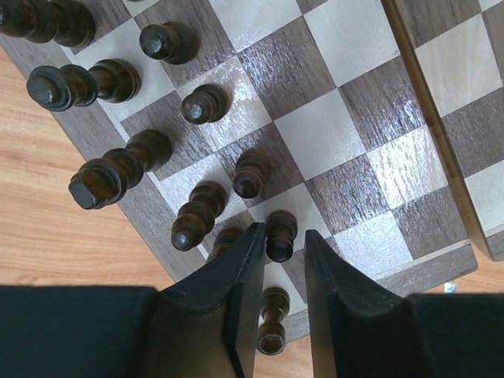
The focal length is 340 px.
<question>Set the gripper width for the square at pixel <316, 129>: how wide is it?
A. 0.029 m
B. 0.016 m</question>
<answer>A.</answer>
